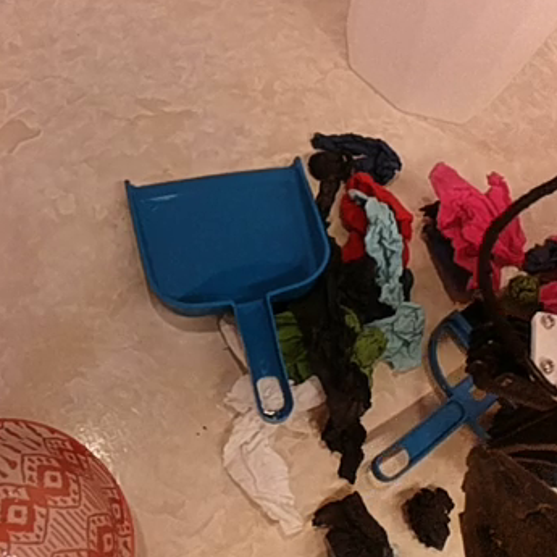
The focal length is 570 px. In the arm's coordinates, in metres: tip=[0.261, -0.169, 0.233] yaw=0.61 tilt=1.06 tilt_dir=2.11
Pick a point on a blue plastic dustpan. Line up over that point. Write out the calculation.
Blue plastic dustpan: at (231, 236)
Spot straight below the gripper: (170, 534)
Offset right in the picture ≈ 0.037 m
Offset up in the picture ≈ 0.191 m
Picture right, in the arm's axes = (cos(yaw), sin(yaw)) = (cos(0.61), sin(0.61)) = (0.820, 0.573)
Picture up, in the arm's axes = (-sin(yaw), cos(yaw)) = (-0.573, 0.820)
Move = offset right × picture right + offset up × picture up = 0.037 × (0.820, 0.573) + 0.191 × (-0.573, 0.820) = (-0.079, 0.178) m
Goal = tip + move = (0.261, -0.169) + (-0.079, 0.178) = (0.182, 0.009) m
Length of the move = √((-0.079)² + 0.178²) = 0.195 m
Lined up already (within 0.02 m)? 0.195 ≥ 0.02, so no
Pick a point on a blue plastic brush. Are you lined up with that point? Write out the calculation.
Blue plastic brush: at (430, 425)
Spot straight below the gripper: (170, 534)
Offset right in the picture ≈ 0.160 m
Offset up in the picture ≈ 0.059 m
Picture right, in the arm's axes = (cos(yaw), sin(yaw)) = (cos(0.61), sin(0.61)) = (0.820, 0.573)
Picture up, in the arm's axes = (-sin(yaw), cos(yaw)) = (-0.573, 0.820)
Move = offset right × picture right + offset up × picture up = 0.160 × (0.820, 0.573) + 0.059 × (-0.573, 0.820) = (0.097, 0.140) m
Goal = tip + move = (0.261, -0.169) + (0.097, 0.140) = (0.358, -0.029) m
Length of the move = √(0.097² + 0.140²) = 0.170 m
Lined up (within 0.02 m)? 0.170 ≥ 0.02, so no
